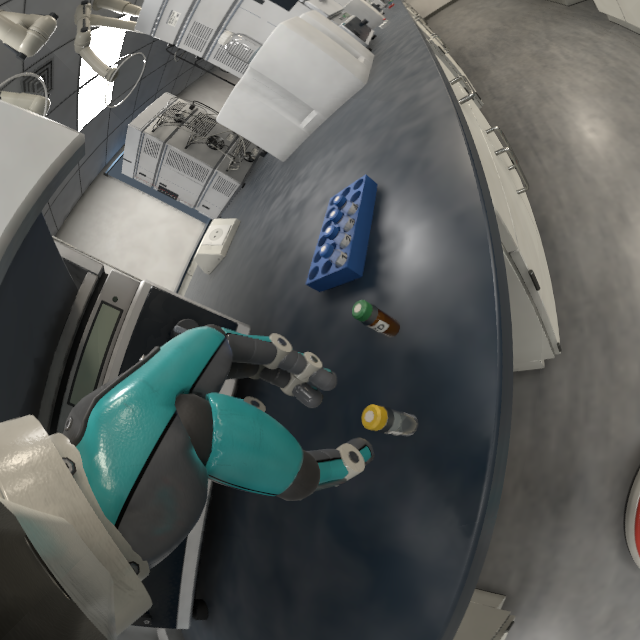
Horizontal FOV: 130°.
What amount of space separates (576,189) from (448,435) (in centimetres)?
122.9

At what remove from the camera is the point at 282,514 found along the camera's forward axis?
0.598ft

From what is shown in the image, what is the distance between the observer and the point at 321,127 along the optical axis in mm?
596

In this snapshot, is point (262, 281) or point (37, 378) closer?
point (37, 378)

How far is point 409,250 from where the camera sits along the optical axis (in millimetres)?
191

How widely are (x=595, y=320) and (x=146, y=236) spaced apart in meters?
4.365

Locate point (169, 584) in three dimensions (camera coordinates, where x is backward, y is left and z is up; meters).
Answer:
(-0.175, 0.160, -0.280)

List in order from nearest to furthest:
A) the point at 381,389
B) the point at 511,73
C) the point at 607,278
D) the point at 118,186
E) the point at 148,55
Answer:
1. the point at 381,389
2. the point at 607,278
3. the point at 511,73
4. the point at 148,55
5. the point at 118,186

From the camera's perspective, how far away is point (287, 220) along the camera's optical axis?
17.77 inches

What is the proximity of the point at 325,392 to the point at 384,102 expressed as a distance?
1.433ft

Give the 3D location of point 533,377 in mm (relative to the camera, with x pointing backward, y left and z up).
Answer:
(-688, -659, -177)

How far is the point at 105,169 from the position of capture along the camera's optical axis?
291.3cm

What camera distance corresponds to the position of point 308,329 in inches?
10.17

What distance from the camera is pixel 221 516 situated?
25.2 centimetres

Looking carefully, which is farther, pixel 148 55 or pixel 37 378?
pixel 148 55

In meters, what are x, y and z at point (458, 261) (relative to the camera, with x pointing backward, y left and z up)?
(-0.152, -0.082, 0.035)

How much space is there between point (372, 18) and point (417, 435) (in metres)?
2.182

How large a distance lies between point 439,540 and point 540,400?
32.58 inches

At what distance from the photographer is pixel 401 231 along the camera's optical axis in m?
0.206

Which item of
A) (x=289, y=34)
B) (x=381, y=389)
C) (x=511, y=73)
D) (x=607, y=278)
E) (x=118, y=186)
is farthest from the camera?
(x=118, y=186)

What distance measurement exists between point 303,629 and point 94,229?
4276 millimetres

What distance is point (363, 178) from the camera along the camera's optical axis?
10.03 inches

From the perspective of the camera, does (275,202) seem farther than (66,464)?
Yes
